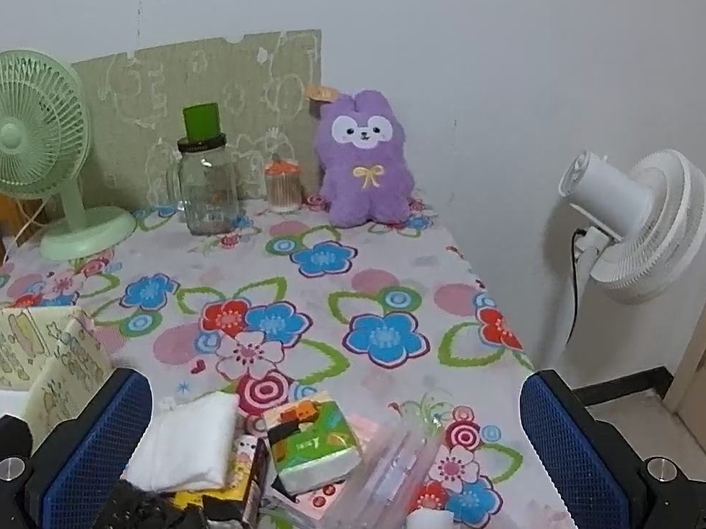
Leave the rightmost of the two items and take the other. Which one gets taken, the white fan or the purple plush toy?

the purple plush toy

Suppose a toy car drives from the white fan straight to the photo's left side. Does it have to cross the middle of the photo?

yes

